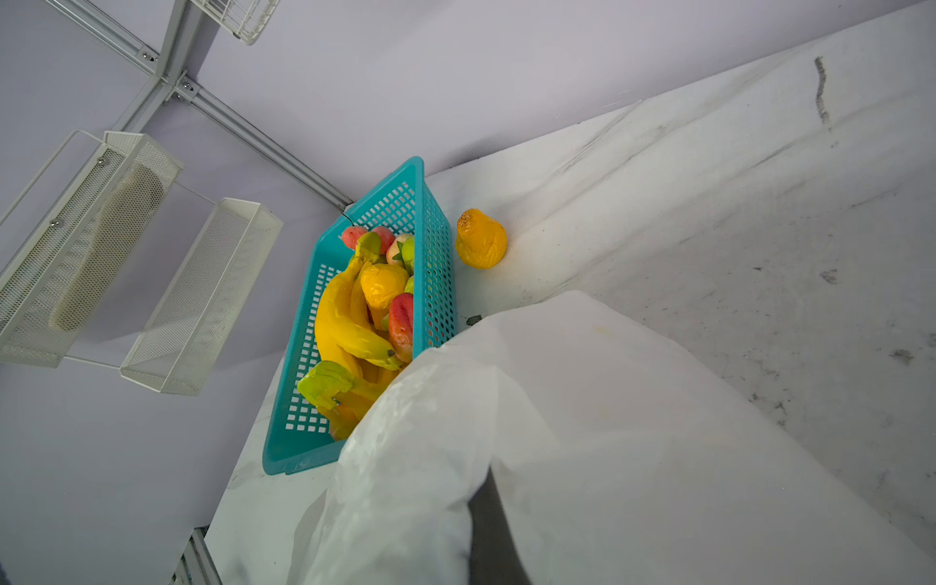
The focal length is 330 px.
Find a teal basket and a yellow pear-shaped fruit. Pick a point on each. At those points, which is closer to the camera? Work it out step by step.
Teal basket: at (401, 205), depth ≈ 51.3 cm
Yellow pear-shaped fruit: at (482, 234), depth ≈ 38.2 cm
Depths: 38.2 < 51.3
Closer to the camera: yellow pear-shaped fruit
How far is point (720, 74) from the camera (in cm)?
33.9
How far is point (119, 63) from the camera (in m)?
0.576
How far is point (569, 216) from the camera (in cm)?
38.4
